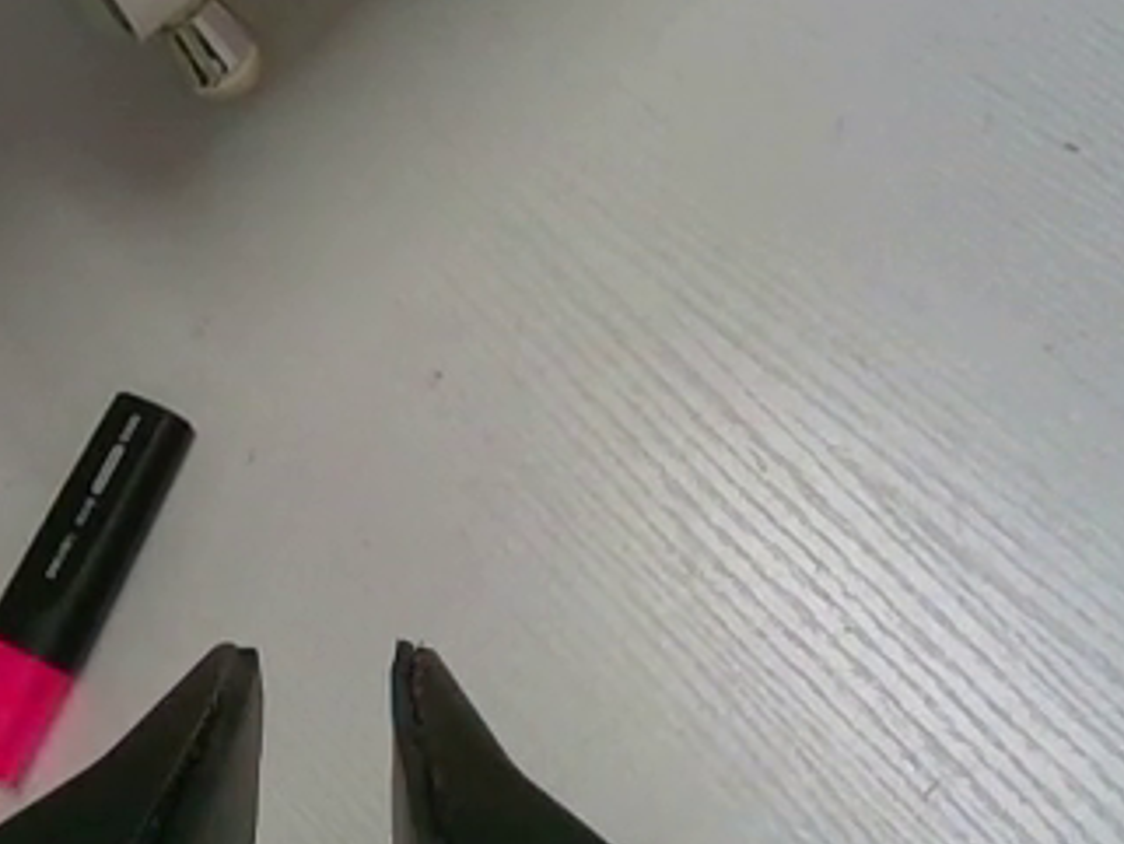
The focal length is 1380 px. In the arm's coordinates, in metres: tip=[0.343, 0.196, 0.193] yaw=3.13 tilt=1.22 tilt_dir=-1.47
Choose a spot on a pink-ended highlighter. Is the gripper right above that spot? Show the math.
Pink-ended highlighter: pixel (50, 614)
Where the gripper would land: (583, 834)
Gap right in the image ≈ -0.132 m
Gap up in the image ≈ 0.056 m
Image right, in the arm's axes = (cos(yaw), sin(yaw)) = (cos(3.13), sin(3.13)) = (-1.000, 0.012)
Image up, in the arm's axes = (-sin(yaw), cos(yaw)) = (-0.012, -1.000)
Move = gap right × image right + gap up × image up = -0.132 × (-1.000, 0.012) + 0.056 × (-0.012, -1.000) = (0.131, -0.058) m
New position = tip + move = (0.343, 0.196) + (0.131, -0.058) = (0.474, 0.138) m
Distance to move = √(0.131² + (-0.058)²) = 0.143 m
Lined up (within 0.02 m)? 0.143 ≥ 0.02, so no
